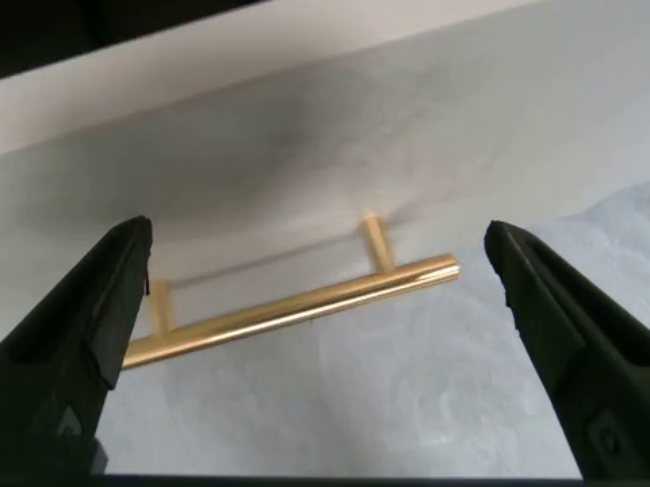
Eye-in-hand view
1. If I'm looking through this camera, how far away is pixel (485, 280)? Tell me briefly.
Approximately 25.2 in.
2. What's the z-distance of pixel (164, 425) from the camera? Tell me briefly.
24.1 in or so.
3. What's the range from the camera to pixel (364, 430)? Tell me briefly.
Maybe 23.6 in.
4. Camera-to-pixel (419, 447) range? Tell me briefly.
Roughly 23.4 in.
5. Camera distance of pixel (282, 403)? Tell me briefly.
About 24.1 in from the camera.
6. What is the direct line distance between pixel (233, 367) and pixel (164, 425)? Tell me briefly.
5.0 in
7. Estimate depth: pixel (298, 430). Tell me briefly.
Estimated at 23.7 in.
8. Where along the depth axis is pixel (233, 367), counting from the camera? Tell me briefly.
24.7 in or so.
